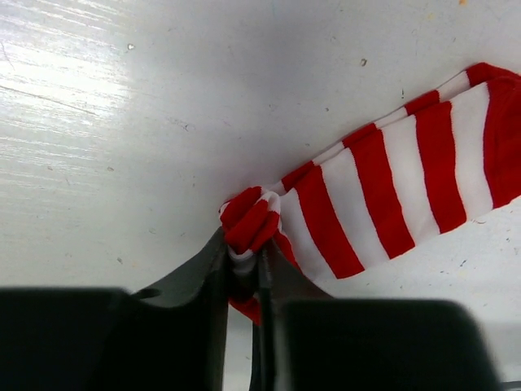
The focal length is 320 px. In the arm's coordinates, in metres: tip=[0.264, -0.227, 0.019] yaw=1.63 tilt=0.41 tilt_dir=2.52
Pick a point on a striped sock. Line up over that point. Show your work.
Striped sock: at (383, 187)
Going straight down, the gripper lands at: (241, 220)
Gap right in the picture ≈ 0.068 m
Gap up in the picture ≈ 0.017 m
Picture right, in the arm's axes = (cos(yaw), sin(yaw)) = (cos(1.63), sin(1.63)) = (-0.059, 0.998)
Picture up, in the arm's axes = (-sin(yaw), cos(yaw)) = (-0.998, -0.059)
Move = gap right × picture right + gap up × picture up = 0.068 × (-0.059, 0.998) + 0.017 × (-0.998, -0.059) = (-0.021, 0.067) m
Goal = tip + move = (0.264, -0.227) + (-0.021, 0.067) = (0.243, -0.160) m
Length of the move = √((-0.021)² + 0.067²) = 0.070 m
Already lined up (within 0.02 m)? 0.070 ≥ 0.02, so no
